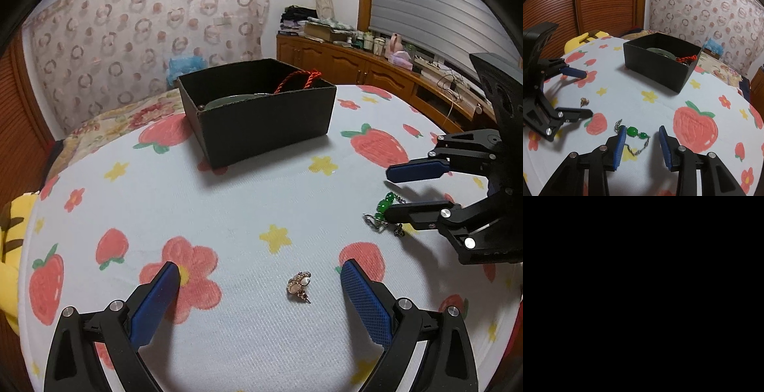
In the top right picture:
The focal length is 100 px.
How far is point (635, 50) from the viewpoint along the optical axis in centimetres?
17.1

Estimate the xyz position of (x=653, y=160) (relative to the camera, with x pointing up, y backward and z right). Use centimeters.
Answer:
(-7.3, -10.5, 1.2)

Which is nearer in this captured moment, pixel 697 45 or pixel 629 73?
pixel 629 73

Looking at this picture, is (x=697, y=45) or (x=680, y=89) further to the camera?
(x=697, y=45)

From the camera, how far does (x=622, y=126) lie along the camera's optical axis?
115 millimetres

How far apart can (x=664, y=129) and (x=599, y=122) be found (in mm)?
89

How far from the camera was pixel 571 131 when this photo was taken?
0.120 meters

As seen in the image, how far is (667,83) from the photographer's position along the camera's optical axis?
0.177 meters

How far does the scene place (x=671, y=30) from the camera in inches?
66.58

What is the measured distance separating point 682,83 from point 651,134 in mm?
91

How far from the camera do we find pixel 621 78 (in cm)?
19.5

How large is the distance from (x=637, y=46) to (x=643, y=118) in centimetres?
16.0

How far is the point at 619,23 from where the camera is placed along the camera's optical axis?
2.970ft

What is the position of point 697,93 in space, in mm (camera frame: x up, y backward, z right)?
(10, -178, 103)

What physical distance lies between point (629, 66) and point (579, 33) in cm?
85.6

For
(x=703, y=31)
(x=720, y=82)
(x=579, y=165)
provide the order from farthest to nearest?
(x=703, y=31) → (x=720, y=82) → (x=579, y=165)

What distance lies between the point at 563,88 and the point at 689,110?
0.833 ft

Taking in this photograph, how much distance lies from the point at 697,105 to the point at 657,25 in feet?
7.416

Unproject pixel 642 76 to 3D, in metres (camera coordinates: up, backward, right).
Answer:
(0.042, -0.200, -0.002)

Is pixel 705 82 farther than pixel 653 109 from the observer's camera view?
Yes

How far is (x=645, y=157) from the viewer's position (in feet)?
0.353

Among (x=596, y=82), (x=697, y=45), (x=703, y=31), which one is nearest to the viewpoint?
(x=596, y=82)

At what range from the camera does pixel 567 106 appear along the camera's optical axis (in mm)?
147
